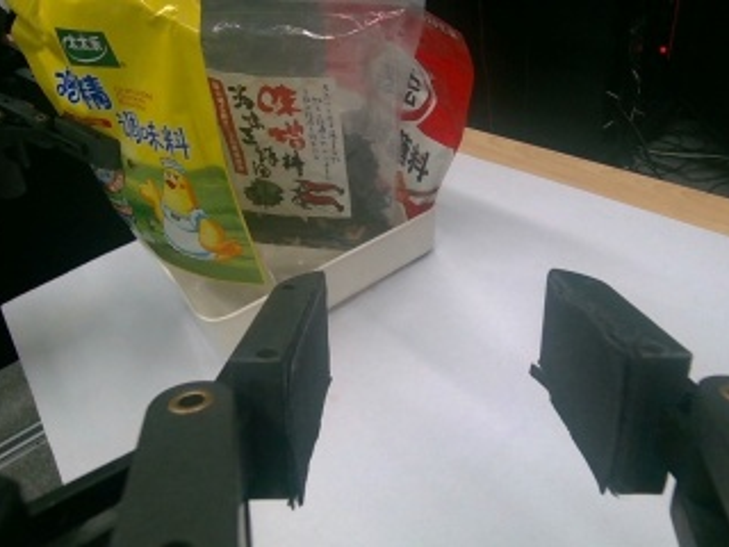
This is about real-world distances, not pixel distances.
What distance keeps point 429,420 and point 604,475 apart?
0.839 ft

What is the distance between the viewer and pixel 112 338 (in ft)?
1.467

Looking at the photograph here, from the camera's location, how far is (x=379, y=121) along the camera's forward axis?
0.352 meters

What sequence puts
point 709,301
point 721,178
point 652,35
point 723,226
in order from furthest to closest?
point 652,35 → point 721,178 → point 723,226 → point 709,301

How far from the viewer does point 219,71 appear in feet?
1.101

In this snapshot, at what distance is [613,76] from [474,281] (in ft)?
4.890

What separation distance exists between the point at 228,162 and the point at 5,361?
125.6 centimetres

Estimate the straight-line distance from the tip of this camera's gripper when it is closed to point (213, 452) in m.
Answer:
0.065

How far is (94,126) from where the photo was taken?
323mm

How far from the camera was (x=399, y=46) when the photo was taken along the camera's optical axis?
12.13 inches

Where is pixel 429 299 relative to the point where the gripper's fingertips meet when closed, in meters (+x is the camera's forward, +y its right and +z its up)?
(0.298, 0.038, -0.015)

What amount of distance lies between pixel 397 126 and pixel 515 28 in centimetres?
142.5

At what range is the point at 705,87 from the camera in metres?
1.665

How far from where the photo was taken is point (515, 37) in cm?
154.5

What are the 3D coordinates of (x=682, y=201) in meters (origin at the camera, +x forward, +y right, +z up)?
(0.482, 0.324, 0.073)

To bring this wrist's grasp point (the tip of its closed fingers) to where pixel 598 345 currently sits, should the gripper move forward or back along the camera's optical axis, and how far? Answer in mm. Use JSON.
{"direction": "back", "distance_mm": 37}

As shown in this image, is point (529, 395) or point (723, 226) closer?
point (529, 395)

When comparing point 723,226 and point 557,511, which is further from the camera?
point 723,226

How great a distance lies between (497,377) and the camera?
337 mm

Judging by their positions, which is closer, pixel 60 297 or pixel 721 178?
pixel 60 297

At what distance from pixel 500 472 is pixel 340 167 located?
237 mm

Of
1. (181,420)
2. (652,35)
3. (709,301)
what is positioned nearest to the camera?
(181,420)

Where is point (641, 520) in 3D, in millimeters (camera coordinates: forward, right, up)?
(248, 145, -129)

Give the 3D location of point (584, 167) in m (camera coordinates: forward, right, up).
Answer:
(0.570, 0.261, 0.126)

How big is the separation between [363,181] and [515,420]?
206 mm

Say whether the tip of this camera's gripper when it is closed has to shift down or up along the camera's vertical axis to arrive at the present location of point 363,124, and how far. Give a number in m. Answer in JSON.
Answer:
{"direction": "up", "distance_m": 0.112}

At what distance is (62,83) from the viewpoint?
310 millimetres
